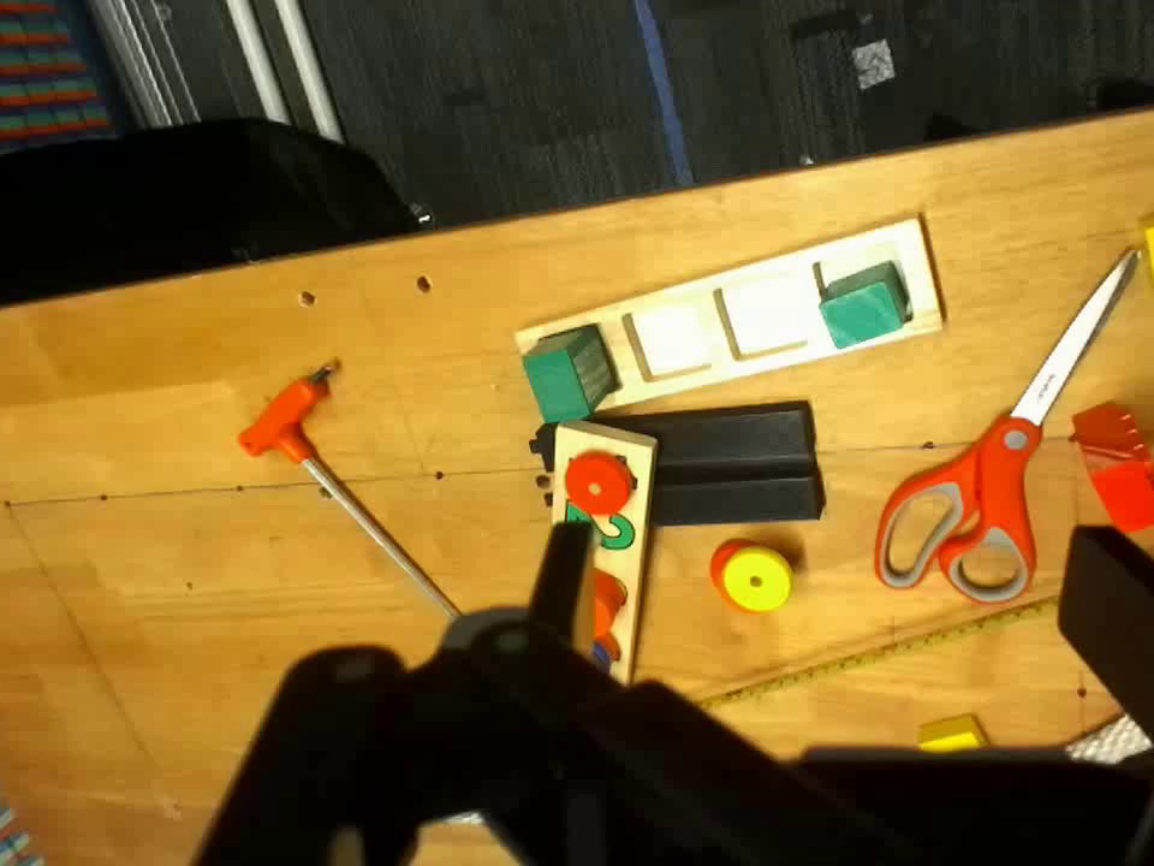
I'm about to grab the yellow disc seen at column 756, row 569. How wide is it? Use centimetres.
Maybe 3.7 cm.
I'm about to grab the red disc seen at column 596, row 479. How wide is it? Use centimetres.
Maybe 3.7 cm.
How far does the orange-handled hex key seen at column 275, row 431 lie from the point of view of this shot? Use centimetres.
The depth is 54.3 cm.
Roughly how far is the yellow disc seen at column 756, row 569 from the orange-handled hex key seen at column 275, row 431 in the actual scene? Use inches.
Approximately 12.1 in.
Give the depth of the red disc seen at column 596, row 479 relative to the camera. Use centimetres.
46.6 cm, roughly.
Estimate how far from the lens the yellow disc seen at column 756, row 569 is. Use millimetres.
About 471 mm from the camera.
